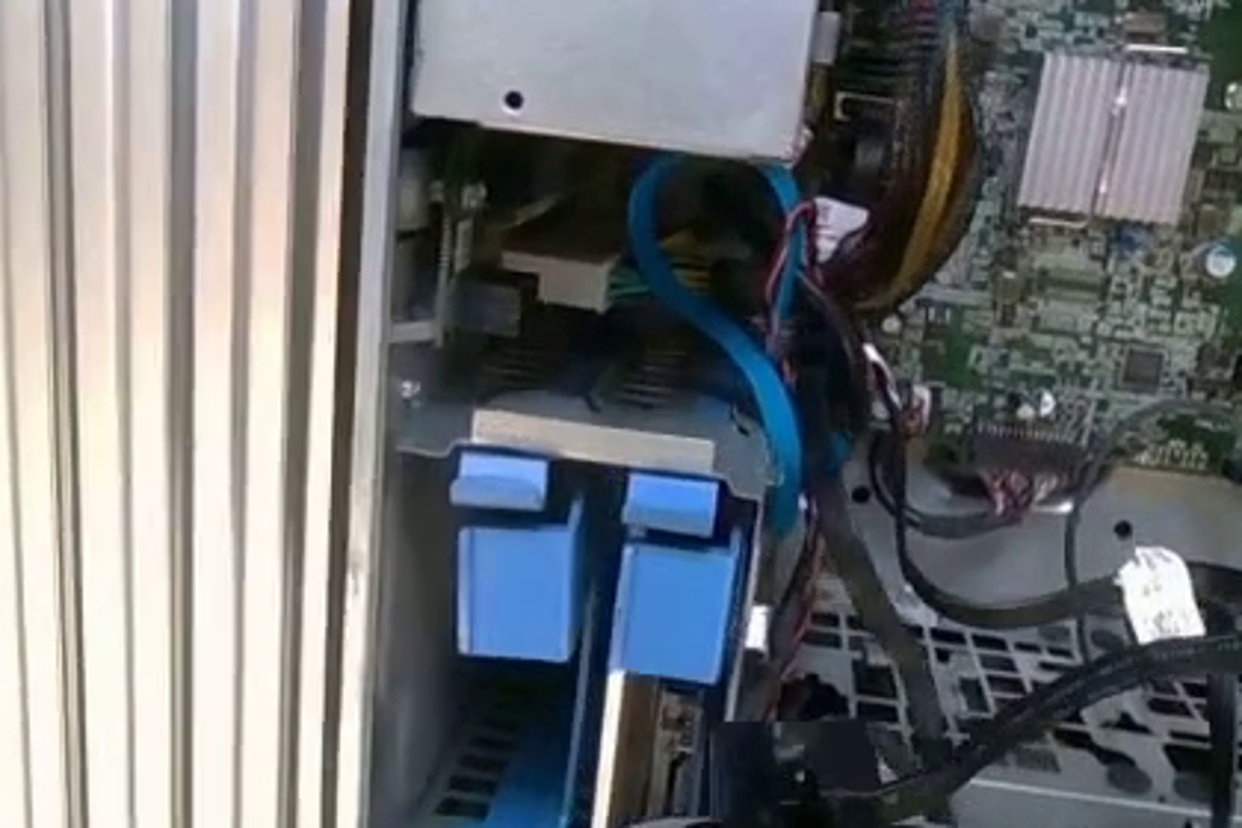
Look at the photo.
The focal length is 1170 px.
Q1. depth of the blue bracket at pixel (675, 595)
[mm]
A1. 215 mm

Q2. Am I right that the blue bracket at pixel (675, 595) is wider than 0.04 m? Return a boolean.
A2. false

